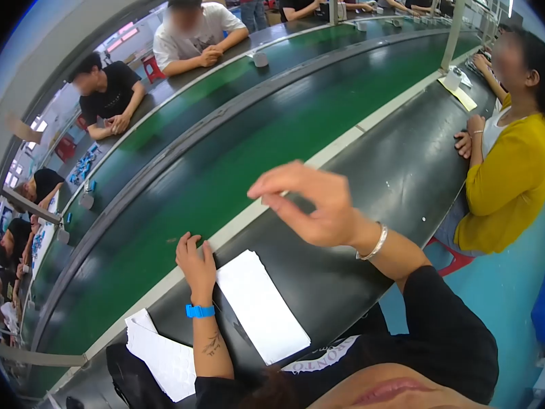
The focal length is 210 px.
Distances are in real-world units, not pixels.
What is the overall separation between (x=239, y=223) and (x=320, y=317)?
0.851 feet

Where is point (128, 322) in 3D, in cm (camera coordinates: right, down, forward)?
(-38.8, 30.5, 39.3)

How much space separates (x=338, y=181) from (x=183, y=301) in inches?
16.20

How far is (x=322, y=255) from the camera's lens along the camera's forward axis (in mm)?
390

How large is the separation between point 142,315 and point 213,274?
0.814 ft

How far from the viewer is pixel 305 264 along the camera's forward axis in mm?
391

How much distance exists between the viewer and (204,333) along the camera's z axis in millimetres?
331

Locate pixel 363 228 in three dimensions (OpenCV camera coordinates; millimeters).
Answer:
(106, 28, 227)

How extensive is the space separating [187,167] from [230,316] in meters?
0.417

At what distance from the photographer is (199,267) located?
1.253 ft

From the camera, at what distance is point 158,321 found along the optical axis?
1.280 feet

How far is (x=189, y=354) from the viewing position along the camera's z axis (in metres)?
0.351

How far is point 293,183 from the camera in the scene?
0.529 feet

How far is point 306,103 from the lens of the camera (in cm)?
56.8

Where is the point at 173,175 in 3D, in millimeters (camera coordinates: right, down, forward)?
(-296, -89, 574)

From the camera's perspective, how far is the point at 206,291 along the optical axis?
1.201 ft

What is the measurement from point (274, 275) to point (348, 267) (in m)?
0.148
